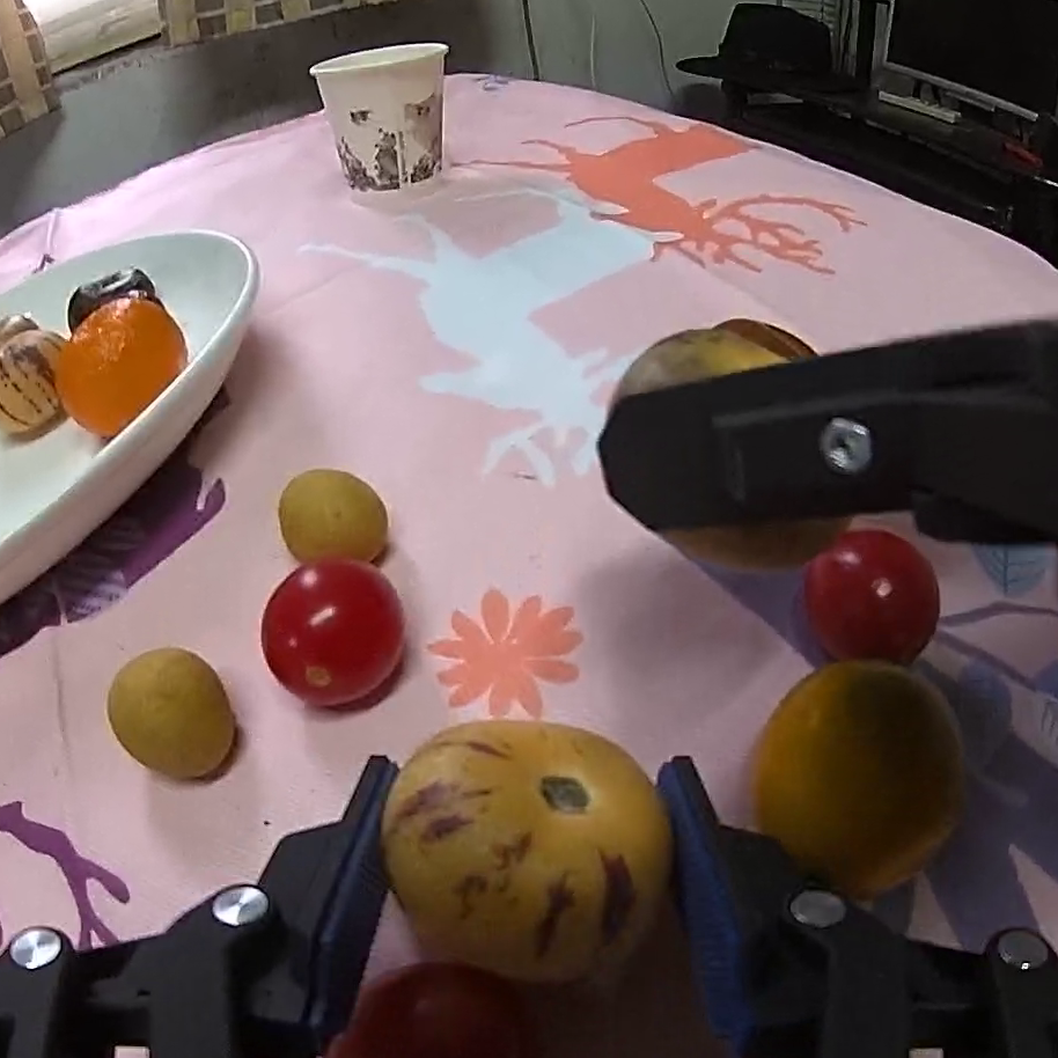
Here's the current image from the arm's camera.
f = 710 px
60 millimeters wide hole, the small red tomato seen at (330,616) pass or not yes
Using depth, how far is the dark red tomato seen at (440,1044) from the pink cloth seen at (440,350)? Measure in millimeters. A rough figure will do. Going straight from the dark red tomato seen at (440,1044) to the pink cloth seen at (440,350) covers 209 millimeters.
